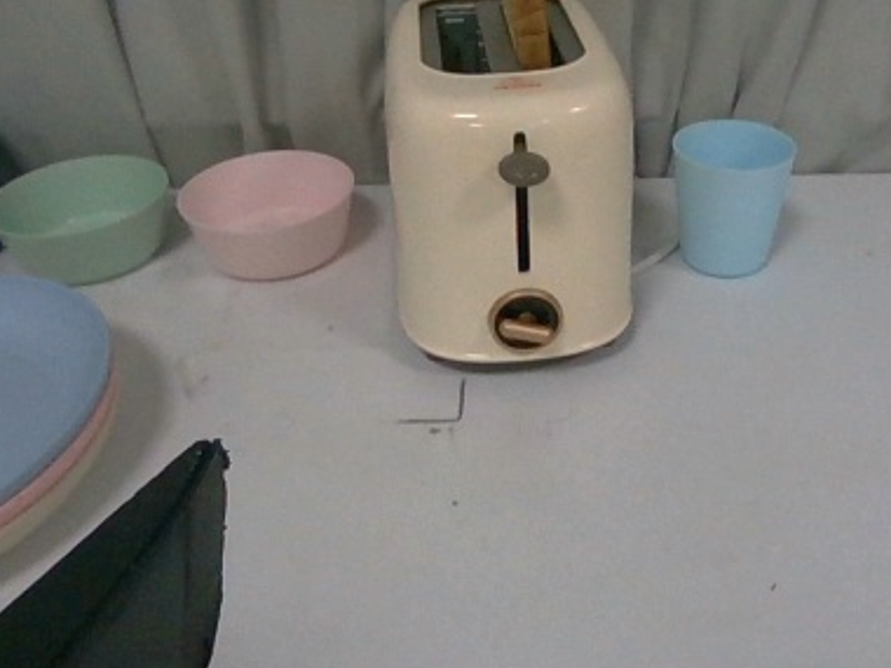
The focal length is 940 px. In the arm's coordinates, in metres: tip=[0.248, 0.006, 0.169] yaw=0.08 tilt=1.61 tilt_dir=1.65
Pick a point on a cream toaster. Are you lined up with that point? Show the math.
Cream toaster: pixel (509, 160)
Spot straight below the gripper: below the image
Error right in the image ≈ -0.005 m
Error up in the image ≈ 0.328 m
Image right, in the arm's axes = (cos(yaw), sin(yaw)) = (cos(0.08), sin(0.08)) = (0.997, 0.080)
Image up, in the arm's axes = (-sin(yaw), cos(yaw)) = (-0.080, 0.997)
Move = error right × image right + error up × image up = -0.005 × (0.997, 0.080) + 0.328 × (-0.080, 0.997) = (-0.031, 0.327) m
Goal = tip + move = (0.248, 0.006) + (-0.031, 0.327) = (0.217, 0.333) m
Length of the move = √((-0.031)² + 0.327²) = 0.328 m
Lined up (within 0.02 m)? 0.328 ≥ 0.02, so no
